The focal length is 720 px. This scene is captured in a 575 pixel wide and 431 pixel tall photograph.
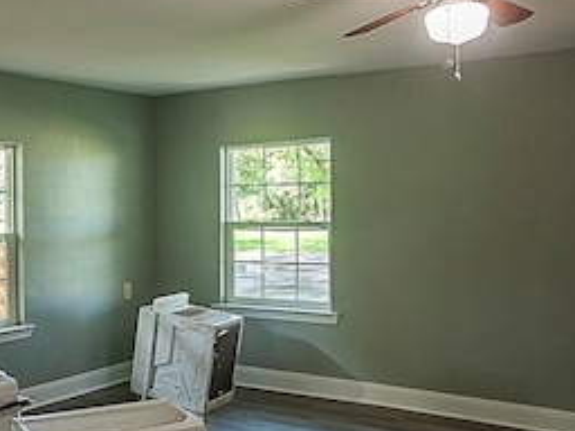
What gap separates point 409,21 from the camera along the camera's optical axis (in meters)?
3.65

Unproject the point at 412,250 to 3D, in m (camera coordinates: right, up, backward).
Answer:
(0.81, -0.23, -4.99)

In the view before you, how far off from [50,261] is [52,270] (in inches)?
2.7

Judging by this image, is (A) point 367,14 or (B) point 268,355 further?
(B) point 268,355

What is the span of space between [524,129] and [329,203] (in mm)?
1402

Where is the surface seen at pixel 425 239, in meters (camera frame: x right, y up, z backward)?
(0.90, -0.15, -4.95)

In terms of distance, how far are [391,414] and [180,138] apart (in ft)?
8.72

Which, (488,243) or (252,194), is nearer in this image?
(488,243)

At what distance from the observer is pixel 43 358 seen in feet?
16.1

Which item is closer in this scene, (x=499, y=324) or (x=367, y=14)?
(x=367, y=14)

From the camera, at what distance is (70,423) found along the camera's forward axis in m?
2.56

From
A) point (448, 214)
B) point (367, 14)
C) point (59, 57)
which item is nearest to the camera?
point (367, 14)

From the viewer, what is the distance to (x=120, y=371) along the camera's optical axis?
5579 mm

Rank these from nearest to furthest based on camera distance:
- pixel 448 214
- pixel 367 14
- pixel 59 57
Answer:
pixel 367 14
pixel 59 57
pixel 448 214

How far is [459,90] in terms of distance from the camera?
4.79 m

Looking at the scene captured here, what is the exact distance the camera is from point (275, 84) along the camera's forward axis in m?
5.37

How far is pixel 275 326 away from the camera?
545 centimetres

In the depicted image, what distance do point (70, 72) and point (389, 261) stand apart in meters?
2.54

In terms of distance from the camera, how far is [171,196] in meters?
5.91

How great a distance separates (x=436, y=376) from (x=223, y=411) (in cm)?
143

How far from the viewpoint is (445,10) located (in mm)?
2469

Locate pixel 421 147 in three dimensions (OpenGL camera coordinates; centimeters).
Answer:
(87, 47, -493)

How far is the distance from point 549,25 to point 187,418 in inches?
106
